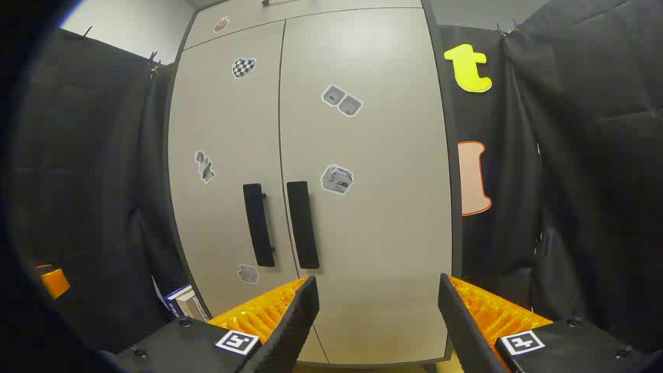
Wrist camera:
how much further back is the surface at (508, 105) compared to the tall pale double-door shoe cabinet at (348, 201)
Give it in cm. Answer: Roughly 41 centimetres
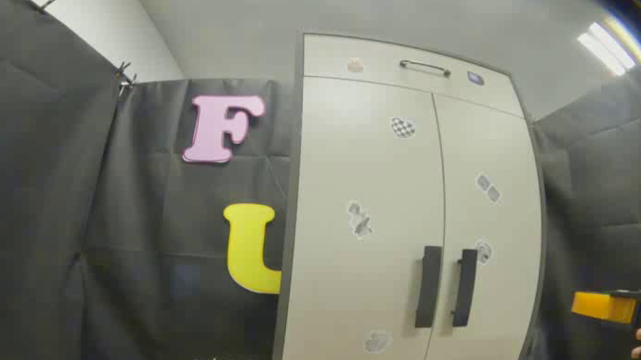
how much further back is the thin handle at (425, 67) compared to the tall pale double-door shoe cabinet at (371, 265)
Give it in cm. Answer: Roughly 16 centimetres
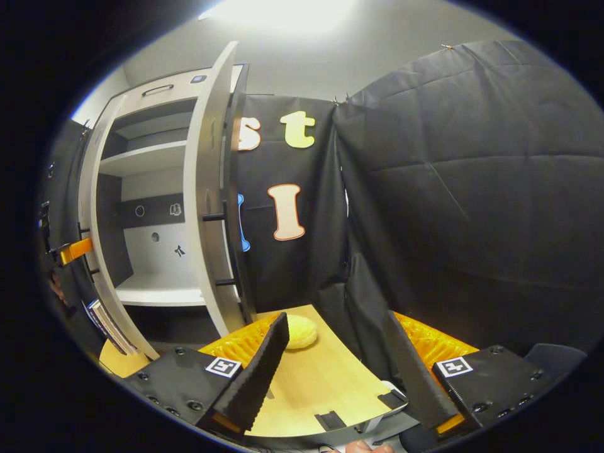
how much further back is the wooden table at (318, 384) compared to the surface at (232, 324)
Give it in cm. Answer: Roughly 16 centimetres
